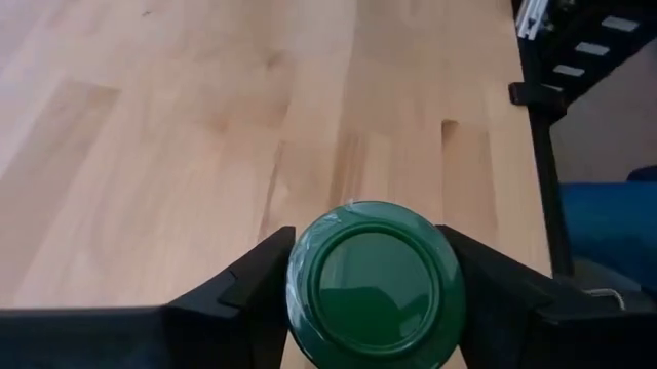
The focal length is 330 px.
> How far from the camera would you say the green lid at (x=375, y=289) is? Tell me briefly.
Measured from the camera, the green lid at (x=375, y=289) is 79 millimetres away.
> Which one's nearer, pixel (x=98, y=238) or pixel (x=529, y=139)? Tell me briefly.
Comparing how far pixel (x=98, y=238) and pixel (x=529, y=139) are from the camera, the nearer is pixel (x=98, y=238).
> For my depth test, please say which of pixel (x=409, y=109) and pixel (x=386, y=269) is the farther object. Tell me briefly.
Between pixel (x=409, y=109) and pixel (x=386, y=269), the object deeper in the scene is pixel (x=409, y=109).
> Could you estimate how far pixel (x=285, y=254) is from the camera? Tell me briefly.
The range from the camera to pixel (x=285, y=254) is 88 millimetres.
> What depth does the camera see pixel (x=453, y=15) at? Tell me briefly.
Pixel (x=453, y=15) sits 377 millimetres from the camera.
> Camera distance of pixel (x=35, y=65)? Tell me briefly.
Measured from the camera, pixel (x=35, y=65) is 277 millimetres away.
